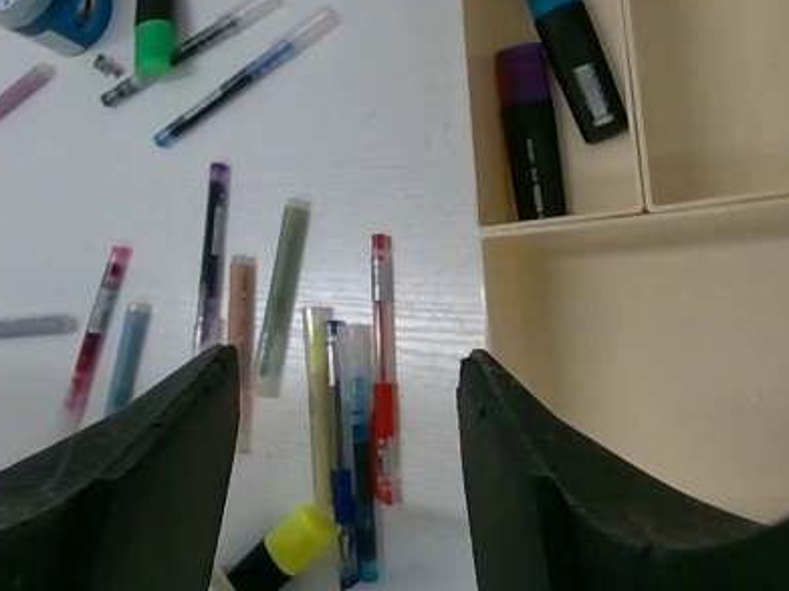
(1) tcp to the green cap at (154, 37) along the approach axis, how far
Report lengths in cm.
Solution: 35.5
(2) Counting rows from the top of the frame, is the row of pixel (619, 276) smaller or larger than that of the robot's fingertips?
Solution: smaller
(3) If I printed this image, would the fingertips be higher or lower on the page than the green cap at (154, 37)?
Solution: lower
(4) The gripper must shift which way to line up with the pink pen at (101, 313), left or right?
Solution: left
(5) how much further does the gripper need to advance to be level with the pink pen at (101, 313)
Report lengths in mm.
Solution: 226
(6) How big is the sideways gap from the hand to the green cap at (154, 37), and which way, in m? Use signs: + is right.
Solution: -0.140
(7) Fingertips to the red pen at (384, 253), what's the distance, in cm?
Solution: 30.3
